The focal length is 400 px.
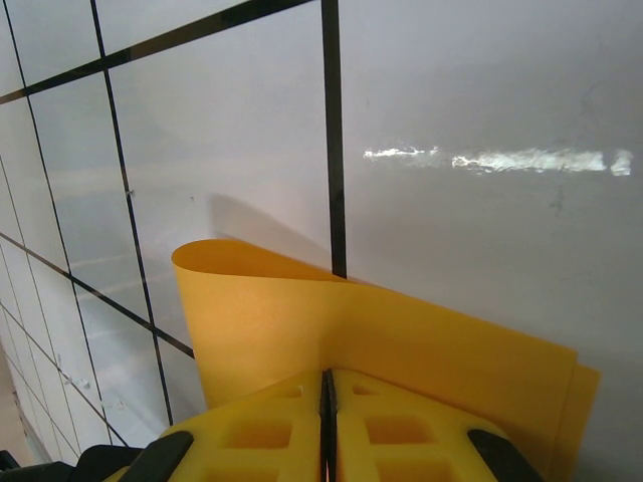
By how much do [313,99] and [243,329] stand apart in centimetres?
5.6

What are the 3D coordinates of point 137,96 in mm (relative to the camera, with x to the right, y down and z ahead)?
(-58, -46, 123)

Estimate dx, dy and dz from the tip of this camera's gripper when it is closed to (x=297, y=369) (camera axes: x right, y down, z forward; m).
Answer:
(-0.008, -0.005, 0.001)

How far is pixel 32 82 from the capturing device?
187 millimetres

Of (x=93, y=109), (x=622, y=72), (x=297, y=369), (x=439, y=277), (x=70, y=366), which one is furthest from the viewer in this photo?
(x=70, y=366)

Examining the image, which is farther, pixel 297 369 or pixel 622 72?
pixel 297 369

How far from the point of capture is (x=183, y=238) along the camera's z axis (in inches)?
4.95

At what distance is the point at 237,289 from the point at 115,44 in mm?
93

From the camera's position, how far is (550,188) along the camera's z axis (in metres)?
0.05

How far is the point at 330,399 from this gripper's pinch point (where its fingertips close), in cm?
1.7

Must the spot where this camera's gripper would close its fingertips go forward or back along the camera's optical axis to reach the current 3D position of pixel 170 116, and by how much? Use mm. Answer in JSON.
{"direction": "forward", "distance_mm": 20}

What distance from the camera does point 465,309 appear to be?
0.219ft

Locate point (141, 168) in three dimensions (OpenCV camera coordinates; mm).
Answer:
(-61, -26, 133)

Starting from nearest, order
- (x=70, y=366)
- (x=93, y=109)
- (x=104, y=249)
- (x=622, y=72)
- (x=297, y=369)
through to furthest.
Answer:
(x=622, y=72) < (x=297, y=369) < (x=93, y=109) < (x=104, y=249) < (x=70, y=366)

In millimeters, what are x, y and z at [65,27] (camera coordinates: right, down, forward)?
(-95, -81, 146)

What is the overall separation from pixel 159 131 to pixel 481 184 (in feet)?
0.32

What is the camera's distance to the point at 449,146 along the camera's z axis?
0.06 m

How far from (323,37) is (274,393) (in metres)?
0.07

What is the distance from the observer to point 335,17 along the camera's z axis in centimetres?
6.9

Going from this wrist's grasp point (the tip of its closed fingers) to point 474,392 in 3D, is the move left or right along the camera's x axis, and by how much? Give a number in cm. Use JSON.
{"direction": "right", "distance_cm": 2.5}

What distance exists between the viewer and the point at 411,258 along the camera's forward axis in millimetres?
71

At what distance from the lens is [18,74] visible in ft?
0.65

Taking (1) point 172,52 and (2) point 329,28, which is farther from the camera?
(1) point 172,52

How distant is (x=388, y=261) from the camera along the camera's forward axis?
0.245 ft

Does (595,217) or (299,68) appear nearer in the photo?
(595,217)

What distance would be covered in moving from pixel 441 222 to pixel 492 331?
20mm
